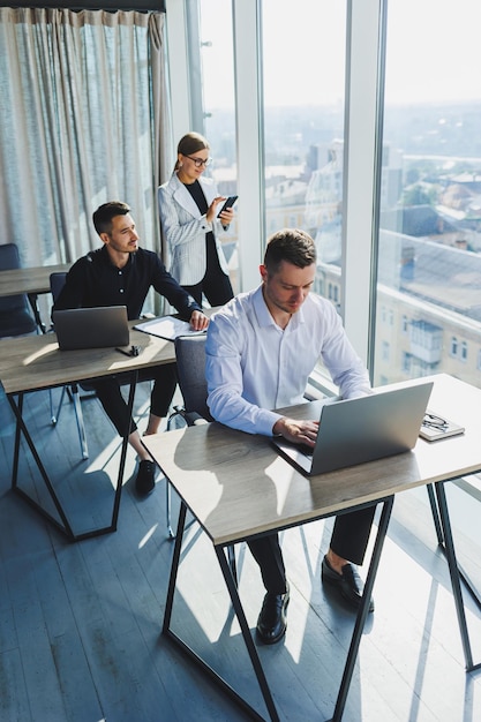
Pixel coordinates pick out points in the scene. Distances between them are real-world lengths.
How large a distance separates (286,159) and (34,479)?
244cm

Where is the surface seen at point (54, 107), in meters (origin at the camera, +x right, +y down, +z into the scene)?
(-1.41, -1.92, 5.11)

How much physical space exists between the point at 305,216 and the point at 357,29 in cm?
125

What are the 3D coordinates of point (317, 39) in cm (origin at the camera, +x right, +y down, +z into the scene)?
(42, -173, 363)

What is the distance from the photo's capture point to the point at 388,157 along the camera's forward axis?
3152 mm

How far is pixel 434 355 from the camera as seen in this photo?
10.1 feet

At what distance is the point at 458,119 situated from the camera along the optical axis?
106 inches

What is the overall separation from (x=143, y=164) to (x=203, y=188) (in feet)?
5.98

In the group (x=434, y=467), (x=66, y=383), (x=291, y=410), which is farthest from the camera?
(x=66, y=383)

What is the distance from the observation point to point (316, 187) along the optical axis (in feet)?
12.7

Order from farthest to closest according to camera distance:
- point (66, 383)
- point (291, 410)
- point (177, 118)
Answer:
point (177, 118) > point (66, 383) > point (291, 410)

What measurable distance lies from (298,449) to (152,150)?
4.17m

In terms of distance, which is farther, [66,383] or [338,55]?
[338,55]

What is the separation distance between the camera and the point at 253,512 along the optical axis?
5.37 feet

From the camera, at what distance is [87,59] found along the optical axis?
5.10 metres

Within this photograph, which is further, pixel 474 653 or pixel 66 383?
pixel 66 383

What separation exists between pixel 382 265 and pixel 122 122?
293 cm

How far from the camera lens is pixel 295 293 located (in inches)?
82.7

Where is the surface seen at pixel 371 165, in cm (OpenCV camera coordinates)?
(62, -93, 320)

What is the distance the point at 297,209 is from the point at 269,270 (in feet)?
7.21

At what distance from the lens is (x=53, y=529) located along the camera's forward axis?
290cm

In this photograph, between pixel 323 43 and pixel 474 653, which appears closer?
pixel 474 653

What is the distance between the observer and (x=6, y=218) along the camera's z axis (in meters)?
5.21
